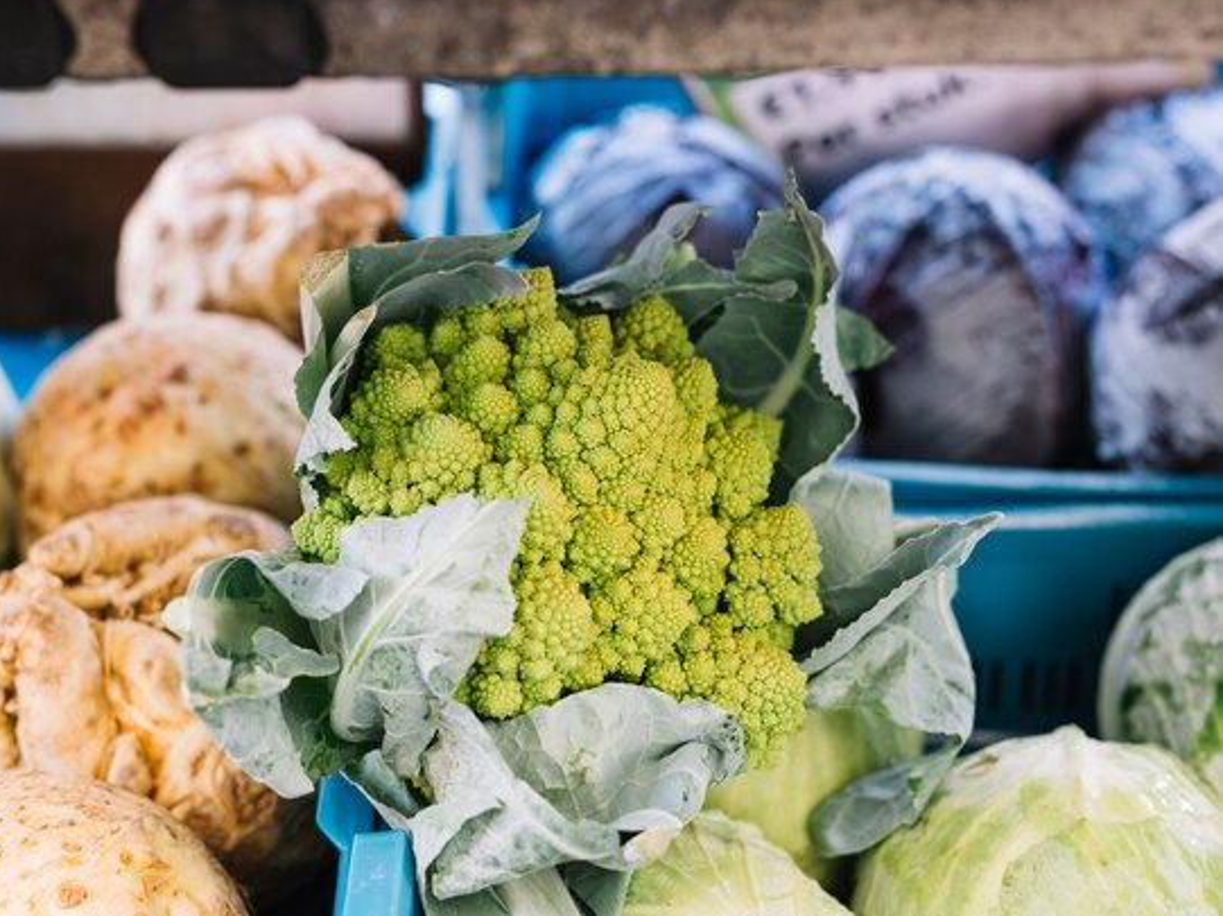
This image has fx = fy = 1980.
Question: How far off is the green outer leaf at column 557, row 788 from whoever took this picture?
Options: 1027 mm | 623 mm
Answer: 623 mm

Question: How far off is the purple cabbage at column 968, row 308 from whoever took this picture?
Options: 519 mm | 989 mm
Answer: 989 mm

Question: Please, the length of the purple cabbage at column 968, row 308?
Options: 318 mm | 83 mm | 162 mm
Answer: 162 mm

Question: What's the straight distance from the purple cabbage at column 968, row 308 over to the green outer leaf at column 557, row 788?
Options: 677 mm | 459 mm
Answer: 459 mm

